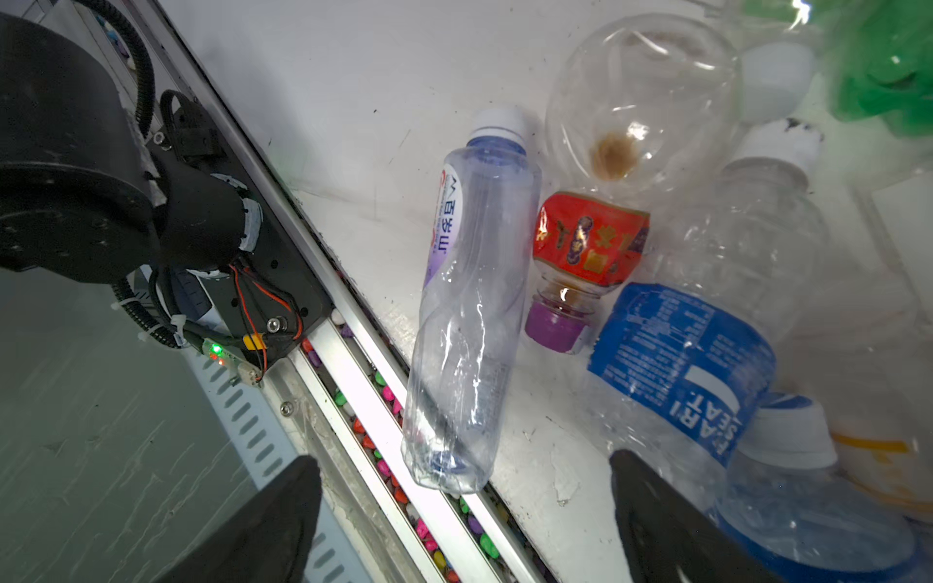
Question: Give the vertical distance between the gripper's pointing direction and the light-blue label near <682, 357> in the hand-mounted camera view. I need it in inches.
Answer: 0.2 inches up

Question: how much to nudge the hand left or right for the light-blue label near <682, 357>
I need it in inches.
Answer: 3.5 inches right

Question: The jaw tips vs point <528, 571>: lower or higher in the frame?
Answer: higher

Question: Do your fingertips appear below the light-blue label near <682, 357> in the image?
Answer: yes

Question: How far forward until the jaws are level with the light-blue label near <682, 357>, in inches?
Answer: 1.6 inches

